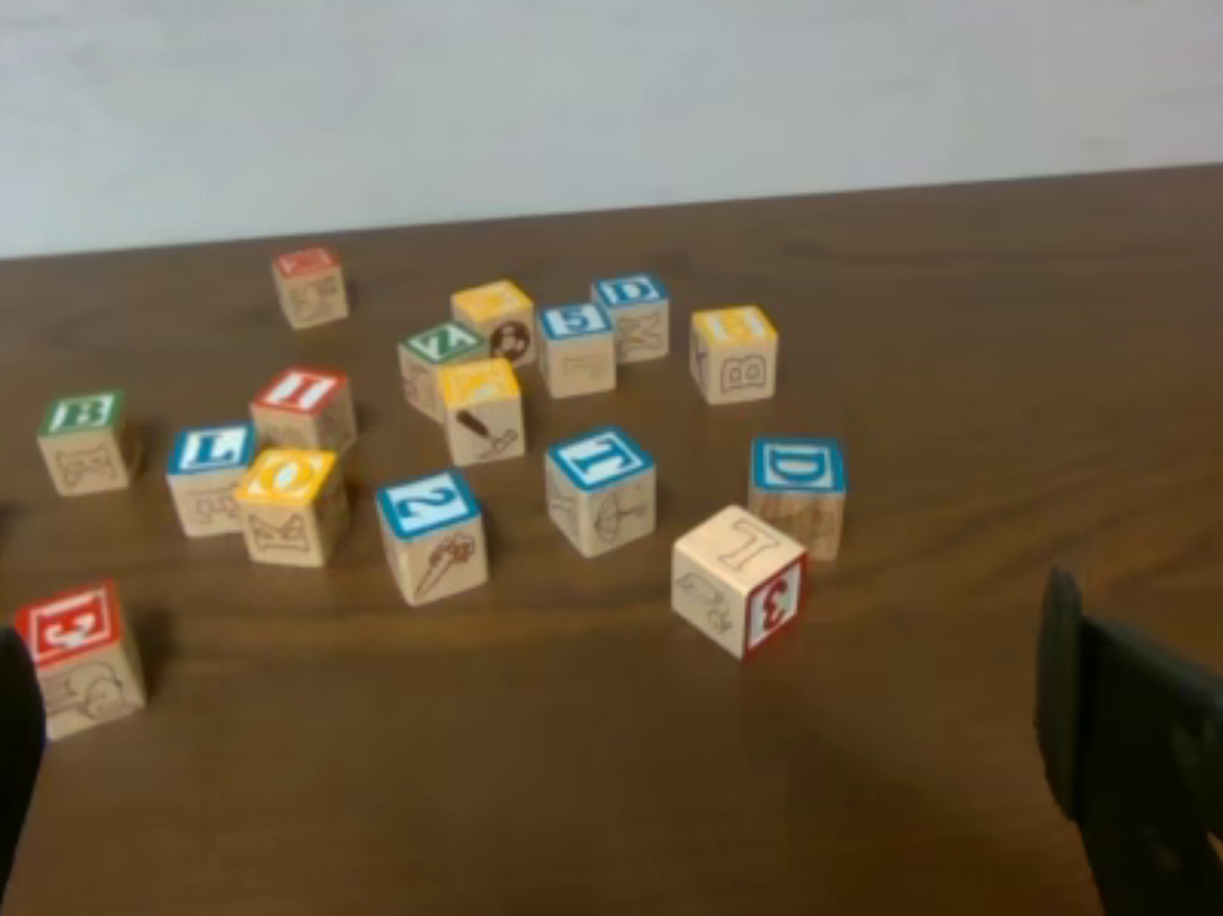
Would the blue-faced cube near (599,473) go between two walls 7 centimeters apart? Yes.
